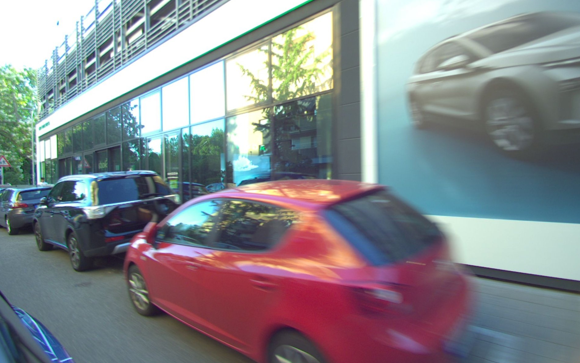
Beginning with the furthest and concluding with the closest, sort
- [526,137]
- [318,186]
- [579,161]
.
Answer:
[526,137] → [579,161] → [318,186]

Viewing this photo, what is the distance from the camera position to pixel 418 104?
469 centimetres

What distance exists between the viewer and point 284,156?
82.9 feet

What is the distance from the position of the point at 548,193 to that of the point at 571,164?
39 cm

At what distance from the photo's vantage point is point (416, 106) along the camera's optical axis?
15.5 feet

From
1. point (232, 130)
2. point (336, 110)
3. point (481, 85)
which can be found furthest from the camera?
point (232, 130)

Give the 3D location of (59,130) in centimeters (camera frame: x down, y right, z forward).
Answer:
(-308, -1431, 1868)

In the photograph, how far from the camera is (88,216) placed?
4781 mm

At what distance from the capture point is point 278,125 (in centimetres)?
2255

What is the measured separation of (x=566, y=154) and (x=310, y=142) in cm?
2514

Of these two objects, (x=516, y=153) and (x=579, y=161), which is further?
(x=516, y=153)

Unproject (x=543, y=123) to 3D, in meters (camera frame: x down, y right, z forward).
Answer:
(-0.68, 3.04, 3.74)

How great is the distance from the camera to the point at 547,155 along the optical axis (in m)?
3.72

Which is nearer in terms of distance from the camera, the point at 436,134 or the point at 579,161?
the point at 579,161

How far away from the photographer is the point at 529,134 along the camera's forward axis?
384 cm

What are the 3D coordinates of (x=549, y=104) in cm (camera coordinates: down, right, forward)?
(-88, 307, 369)

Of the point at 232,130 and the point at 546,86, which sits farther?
the point at 232,130

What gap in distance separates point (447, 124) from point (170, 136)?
8236 mm

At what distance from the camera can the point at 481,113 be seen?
13.6ft

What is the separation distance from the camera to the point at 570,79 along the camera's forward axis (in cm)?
361

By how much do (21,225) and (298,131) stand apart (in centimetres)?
2101

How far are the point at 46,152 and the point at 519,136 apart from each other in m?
26.6

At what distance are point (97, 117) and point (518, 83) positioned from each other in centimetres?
1601
